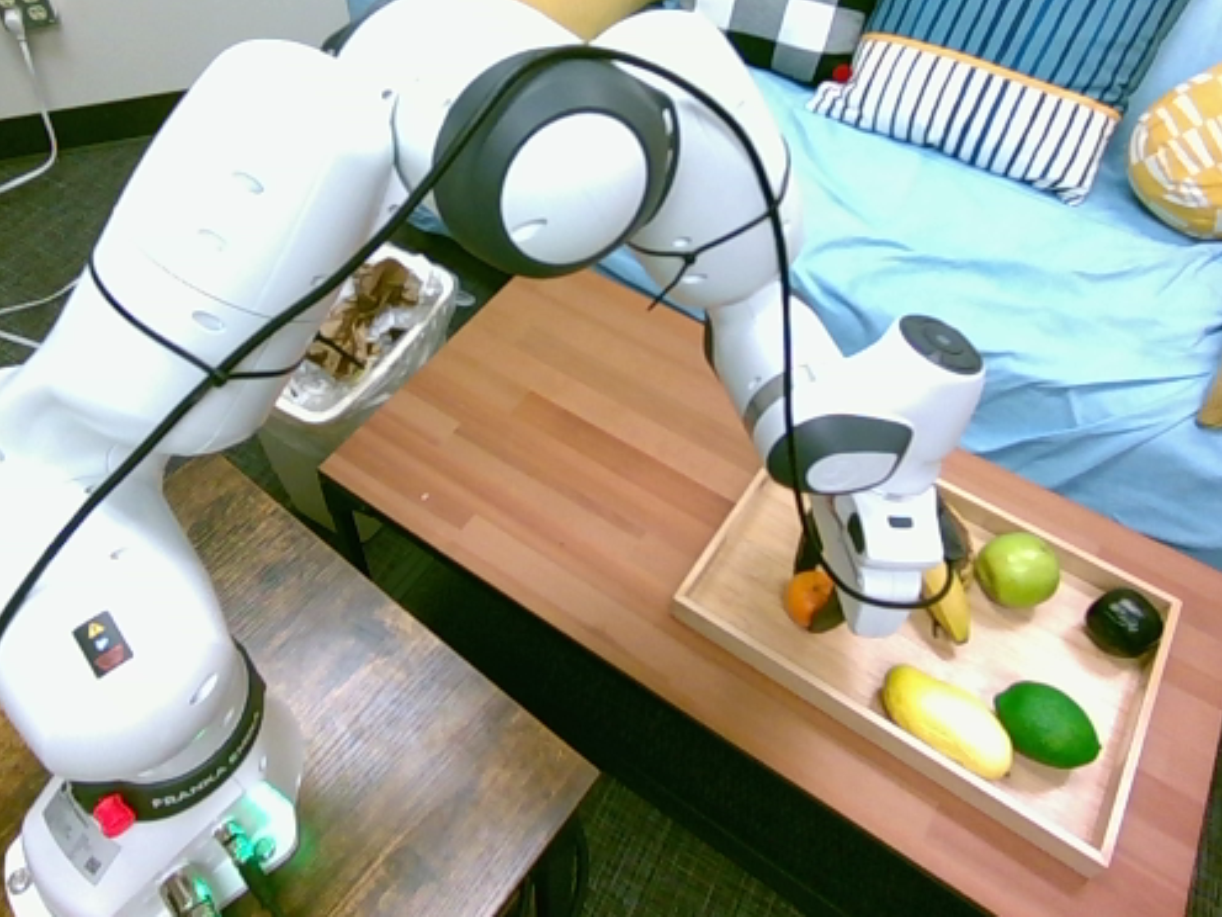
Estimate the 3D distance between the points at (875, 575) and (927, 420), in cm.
14.4
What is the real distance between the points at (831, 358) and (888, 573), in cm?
18.7
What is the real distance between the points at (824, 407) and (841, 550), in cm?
21.9
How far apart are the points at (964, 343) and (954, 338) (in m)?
0.008
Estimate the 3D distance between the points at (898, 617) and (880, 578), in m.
0.049
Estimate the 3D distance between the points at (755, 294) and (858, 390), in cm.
21.4
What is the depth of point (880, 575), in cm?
80.3
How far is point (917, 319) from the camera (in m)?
0.762
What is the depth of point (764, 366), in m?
0.776
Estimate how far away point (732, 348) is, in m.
0.799
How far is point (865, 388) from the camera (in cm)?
73.5
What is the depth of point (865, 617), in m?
0.826
